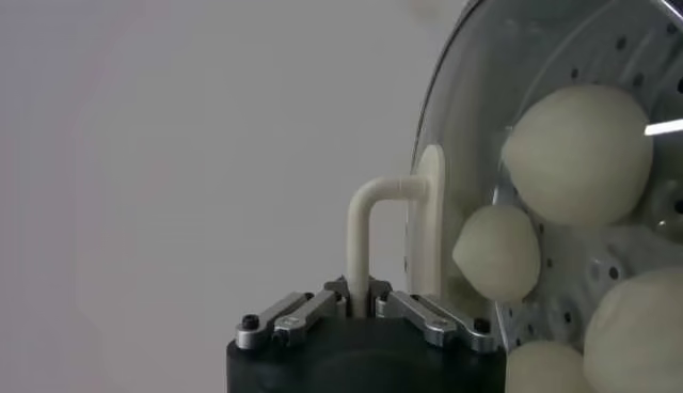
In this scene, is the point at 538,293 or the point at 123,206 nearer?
the point at 538,293

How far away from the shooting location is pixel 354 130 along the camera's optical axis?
0.532 meters

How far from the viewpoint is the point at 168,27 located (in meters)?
0.511

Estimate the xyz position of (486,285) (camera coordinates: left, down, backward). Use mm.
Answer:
(-102, 62, -250)

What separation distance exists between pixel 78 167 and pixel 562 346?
62.0 cm

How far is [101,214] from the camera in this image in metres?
0.524

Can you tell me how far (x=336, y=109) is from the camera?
52.6 centimetres

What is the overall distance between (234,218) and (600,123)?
0.479 metres

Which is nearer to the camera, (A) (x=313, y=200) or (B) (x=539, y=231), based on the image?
(B) (x=539, y=231)

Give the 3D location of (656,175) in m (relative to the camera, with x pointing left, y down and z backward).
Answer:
(-0.148, -0.011, -0.164)

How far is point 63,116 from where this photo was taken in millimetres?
507

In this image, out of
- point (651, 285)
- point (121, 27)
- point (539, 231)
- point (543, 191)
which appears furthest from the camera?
point (121, 27)

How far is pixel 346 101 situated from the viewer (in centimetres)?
52.5

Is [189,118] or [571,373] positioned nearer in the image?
[571,373]

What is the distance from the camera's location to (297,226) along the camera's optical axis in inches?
21.64

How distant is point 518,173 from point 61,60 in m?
0.618

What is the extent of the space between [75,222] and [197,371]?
0.291 m

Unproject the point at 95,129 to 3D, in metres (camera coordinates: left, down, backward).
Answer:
(0.366, -0.101, -0.513)

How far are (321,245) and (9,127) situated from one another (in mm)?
484

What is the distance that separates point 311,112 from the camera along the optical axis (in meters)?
0.525

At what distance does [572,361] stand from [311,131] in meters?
0.425

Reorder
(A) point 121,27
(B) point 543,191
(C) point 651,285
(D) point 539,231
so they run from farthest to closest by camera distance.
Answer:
(A) point 121,27, (D) point 539,231, (B) point 543,191, (C) point 651,285

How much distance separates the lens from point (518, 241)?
240 mm
